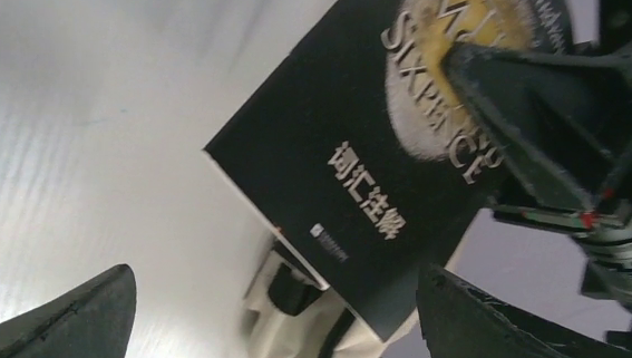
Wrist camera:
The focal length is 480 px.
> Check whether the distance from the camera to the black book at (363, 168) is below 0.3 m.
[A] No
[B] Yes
[B]
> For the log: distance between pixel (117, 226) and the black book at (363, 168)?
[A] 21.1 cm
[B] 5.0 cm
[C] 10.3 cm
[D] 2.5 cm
[C]
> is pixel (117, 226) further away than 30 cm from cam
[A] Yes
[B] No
[B]
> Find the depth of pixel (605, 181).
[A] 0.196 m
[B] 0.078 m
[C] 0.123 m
[A]
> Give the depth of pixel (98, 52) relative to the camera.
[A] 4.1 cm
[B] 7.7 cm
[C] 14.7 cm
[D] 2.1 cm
[C]
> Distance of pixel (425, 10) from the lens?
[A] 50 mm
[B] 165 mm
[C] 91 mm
[B]
